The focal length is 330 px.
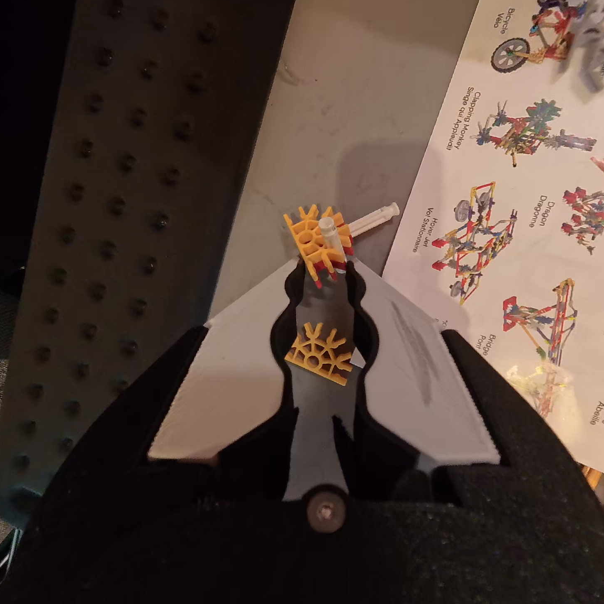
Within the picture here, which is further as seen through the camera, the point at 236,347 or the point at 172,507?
the point at 236,347

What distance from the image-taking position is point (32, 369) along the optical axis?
0.190 m

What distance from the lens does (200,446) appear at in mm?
67

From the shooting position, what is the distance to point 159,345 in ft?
0.569

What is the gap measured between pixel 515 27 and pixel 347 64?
0.073 m

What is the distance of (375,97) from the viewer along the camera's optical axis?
0.154 metres

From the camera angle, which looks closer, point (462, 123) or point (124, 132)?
point (462, 123)

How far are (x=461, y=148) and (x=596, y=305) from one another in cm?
8.7

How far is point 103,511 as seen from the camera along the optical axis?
0.058 meters

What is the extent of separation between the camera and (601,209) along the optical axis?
0.126 m

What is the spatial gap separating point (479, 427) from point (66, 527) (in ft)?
0.247

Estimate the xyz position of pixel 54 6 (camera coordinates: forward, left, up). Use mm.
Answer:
(183, 126, 152)

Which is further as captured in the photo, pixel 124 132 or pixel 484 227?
pixel 124 132

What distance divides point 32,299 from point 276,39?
0.179m

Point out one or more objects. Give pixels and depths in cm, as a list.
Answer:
- dark studded panel (138, 159): 16.6 cm
- grey tabletop (362, 73): 15.5 cm

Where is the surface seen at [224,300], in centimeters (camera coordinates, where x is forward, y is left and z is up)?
(18.2, 4.0, 0.1)

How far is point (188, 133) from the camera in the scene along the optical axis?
0.523 feet

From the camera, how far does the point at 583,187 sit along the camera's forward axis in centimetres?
12.8
